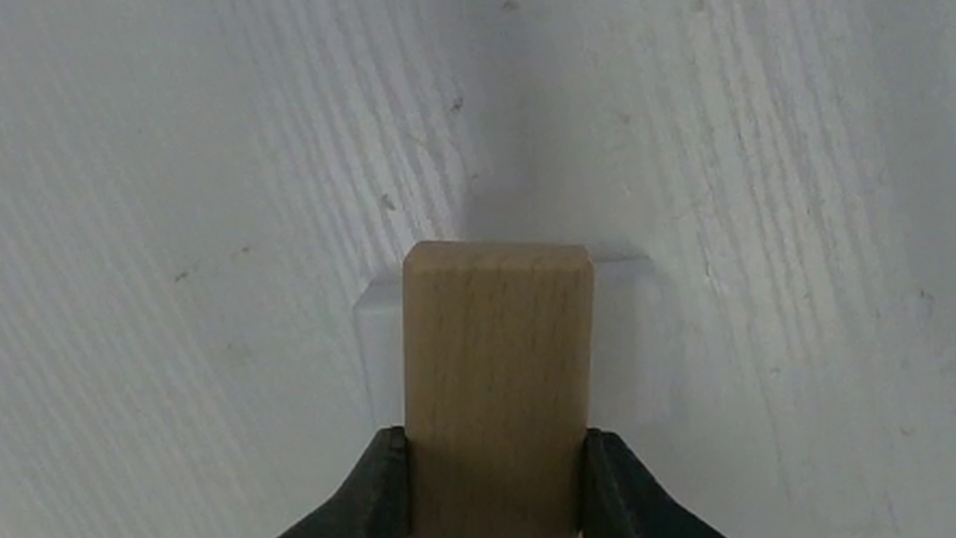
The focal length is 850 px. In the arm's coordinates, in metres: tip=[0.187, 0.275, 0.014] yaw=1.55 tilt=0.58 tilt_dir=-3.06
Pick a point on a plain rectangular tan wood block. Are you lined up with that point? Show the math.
Plain rectangular tan wood block: pixel (494, 313)
Spot straight below the gripper: (506, 429)
Gap right in the image ≈ -0.001 m
Gap up in the image ≈ 0.025 m
Image right, in the arm's axes = (cos(yaw), sin(yaw)) = (cos(1.55), sin(1.55)) = (0.021, 1.000)
Image up, in the arm's axes = (-sin(yaw), cos(yaw)) = (-1.000, 0.021)
Move = gap right × image right + gap up × image up = -0.001 × (0.021, 1.000) + 0.025 × (-1.000, 0.021) = (-0.025, 0.000) m
New position = tip + move = (0.187, 0.275) + (-0.025, 0.000) = (0.162, 0.275) m
Distance to move = √((-0.025)² + 0.000²) = 0.025 m
Lined up (within 0.02 m)? 0.025 ≥ 0.02, so no
